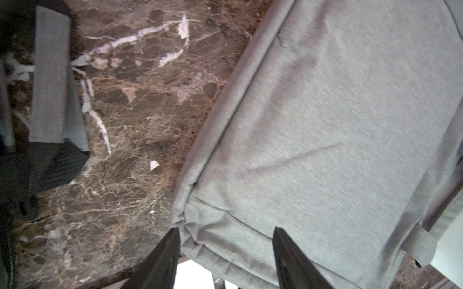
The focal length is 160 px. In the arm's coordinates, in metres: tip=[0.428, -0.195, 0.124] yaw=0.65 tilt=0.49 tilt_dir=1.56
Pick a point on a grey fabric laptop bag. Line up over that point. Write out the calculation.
Grey fabric laptop bag: at (325, 154)
Where the gripper would land: (209, 200)
Gap right in the picture ≈ 0.114 m
Gap up in the picture ≈ 0.034 m
Picture right, in the arm's axes = (cos(yaw), sin(yaw)) = (cos(0.65), sin(0.65)) = (0.796, 0.605)
Picture up, in the arm's axes = (-sin(yaw), cos(yaw)) = (-0.605, 0.796)
Move = gap right × picture right + gap up × picture up = 0.114 × (0.796, 0.605) + 0.034 × (-0.605, 0.796) = (0.070, 0.096) m
Goal = tip + move = (0.428, -0.195) + (0.070, 0.096) = (0.498, -0.099) m
Length of the move = √(0.070² + 0.096²) = 0.119 m
Lined up already (within 0.02 m)? 0.119 ≥ 0.02, so no
